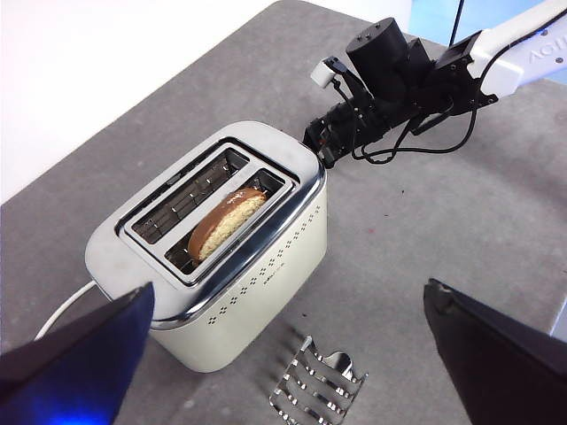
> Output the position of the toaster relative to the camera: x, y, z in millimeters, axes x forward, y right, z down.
(368, -68, 84)
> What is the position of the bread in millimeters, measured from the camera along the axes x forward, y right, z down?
(409, -48, -10)
